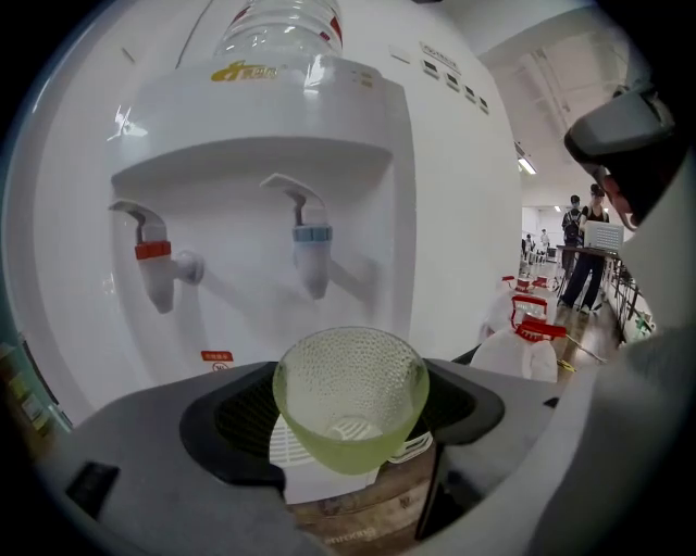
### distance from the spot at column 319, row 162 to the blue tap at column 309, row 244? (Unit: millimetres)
77mm

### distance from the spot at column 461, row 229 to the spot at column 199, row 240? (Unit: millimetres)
725mm

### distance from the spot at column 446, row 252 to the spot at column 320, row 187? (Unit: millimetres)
555mm

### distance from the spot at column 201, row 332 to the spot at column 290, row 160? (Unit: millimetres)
176mm

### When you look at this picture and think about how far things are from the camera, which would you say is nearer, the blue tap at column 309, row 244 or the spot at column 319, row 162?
the blue tap at column 309, row 244

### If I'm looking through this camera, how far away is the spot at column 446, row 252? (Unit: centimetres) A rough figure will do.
53cm

